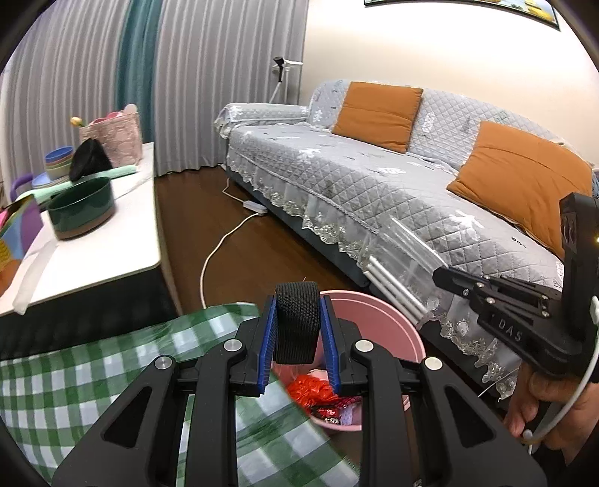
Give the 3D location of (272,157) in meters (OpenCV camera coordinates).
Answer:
(-0.123, -0.390, 0.987)

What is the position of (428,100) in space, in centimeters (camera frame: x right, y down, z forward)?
(69.5, -77.6, 92.3)

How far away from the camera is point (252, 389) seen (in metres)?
0.07

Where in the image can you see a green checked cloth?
(93, 378)

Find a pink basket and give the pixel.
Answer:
(112, 138)

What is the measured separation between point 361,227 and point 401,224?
445 mm

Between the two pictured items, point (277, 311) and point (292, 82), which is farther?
point (292, 82)

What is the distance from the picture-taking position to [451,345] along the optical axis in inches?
18.47

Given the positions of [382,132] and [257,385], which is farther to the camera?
[382,132]

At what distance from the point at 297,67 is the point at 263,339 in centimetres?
247.7

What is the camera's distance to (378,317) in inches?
15.58

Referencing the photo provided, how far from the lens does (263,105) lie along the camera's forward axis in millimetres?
1469

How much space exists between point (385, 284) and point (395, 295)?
1.7 cm

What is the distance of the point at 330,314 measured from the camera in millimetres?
102

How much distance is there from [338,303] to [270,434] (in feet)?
0.90

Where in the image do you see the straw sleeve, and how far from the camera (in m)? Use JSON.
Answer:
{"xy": [400, 258], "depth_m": 0.218}

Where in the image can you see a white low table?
[93, 251]

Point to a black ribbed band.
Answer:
(297, 321)

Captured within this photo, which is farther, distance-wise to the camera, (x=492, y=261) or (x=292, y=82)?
(x=292, y=82)

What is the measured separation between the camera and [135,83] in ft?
3.61

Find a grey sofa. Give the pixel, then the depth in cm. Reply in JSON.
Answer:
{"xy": [374, 180], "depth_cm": 58.6}

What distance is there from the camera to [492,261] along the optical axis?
0.36m

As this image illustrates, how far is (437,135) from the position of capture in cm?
92.8
